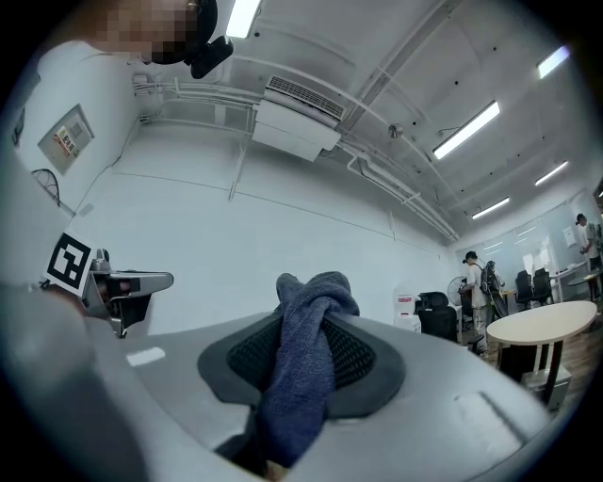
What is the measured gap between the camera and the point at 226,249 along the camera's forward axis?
118.1 cm

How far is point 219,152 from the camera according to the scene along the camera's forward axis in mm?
1480

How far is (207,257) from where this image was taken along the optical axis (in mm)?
1090

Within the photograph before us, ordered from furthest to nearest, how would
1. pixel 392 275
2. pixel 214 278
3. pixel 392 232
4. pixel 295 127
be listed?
pixel 392 232 > pixel 392 275 > pixel 295 127 > pixel 214 278

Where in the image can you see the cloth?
(306, 362)

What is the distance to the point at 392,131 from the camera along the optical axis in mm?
1243

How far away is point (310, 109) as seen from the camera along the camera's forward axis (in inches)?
47.86

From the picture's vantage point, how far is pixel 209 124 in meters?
1.379

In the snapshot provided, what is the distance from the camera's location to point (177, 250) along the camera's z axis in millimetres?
992

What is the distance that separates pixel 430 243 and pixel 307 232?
12.347ft

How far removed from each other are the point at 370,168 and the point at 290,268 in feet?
5.716

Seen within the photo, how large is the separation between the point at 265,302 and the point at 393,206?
10.129 ft

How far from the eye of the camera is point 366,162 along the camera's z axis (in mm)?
1725

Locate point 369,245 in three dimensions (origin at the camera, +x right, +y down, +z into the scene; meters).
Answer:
(0.986, 0.064, 1.968)

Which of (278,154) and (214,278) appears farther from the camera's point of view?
(278,154)

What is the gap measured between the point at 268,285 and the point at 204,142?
197.7 cm

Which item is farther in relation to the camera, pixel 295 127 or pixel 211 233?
pixel 295 127

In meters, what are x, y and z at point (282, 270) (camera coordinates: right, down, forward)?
(-0.192, 0.283, 1.327)
